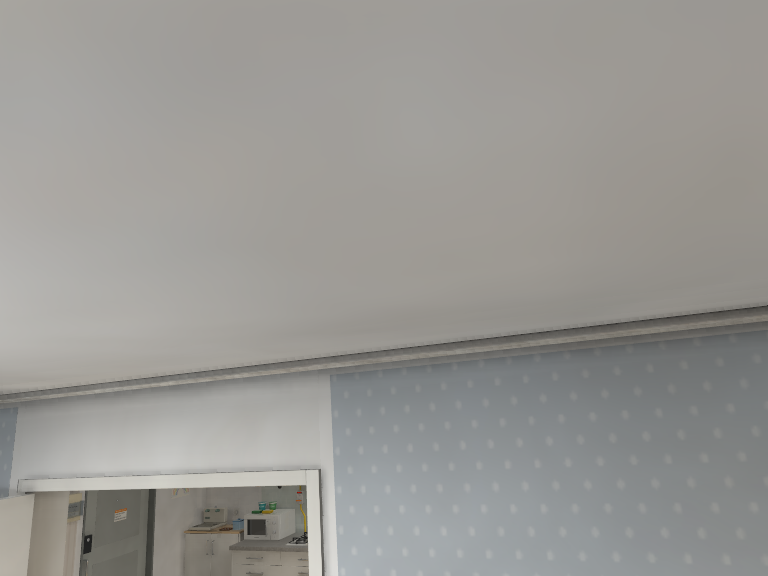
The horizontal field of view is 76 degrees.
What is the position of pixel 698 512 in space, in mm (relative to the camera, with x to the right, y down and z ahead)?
(501, 358, 790)

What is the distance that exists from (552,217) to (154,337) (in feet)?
1.783

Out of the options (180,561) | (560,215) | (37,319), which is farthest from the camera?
(180,561)

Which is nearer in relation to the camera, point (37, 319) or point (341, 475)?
point (37, 319)

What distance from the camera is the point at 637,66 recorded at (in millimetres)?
188

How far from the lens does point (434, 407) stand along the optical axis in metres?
0.972

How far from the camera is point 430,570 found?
912 millimetres

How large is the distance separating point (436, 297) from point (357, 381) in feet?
1.770

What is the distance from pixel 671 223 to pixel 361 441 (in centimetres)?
78.3

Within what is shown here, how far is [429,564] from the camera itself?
0.914m

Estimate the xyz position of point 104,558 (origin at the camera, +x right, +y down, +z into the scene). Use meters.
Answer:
(-2.818, 2.727, 4.996)

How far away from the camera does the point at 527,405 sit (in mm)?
913

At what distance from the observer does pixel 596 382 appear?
881 millimetres

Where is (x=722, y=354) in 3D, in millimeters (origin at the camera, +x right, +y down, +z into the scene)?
(562, 111, 824)

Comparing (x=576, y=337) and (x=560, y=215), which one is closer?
(x=560, y=215)

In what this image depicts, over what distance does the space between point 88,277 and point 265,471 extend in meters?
0.780

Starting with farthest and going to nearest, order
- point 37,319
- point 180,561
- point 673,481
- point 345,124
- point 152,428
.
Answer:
1. point 180,561
2. point 152,428
3. point 673,481
4. point 37,319
5. point 345,124

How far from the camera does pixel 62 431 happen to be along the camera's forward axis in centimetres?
129.8

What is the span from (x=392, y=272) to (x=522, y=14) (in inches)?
11.43

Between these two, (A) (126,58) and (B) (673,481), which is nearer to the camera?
(A) (126,58)

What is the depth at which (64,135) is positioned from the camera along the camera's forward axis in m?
0.205

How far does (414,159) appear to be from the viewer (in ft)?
0.803

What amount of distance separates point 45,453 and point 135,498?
4903mm
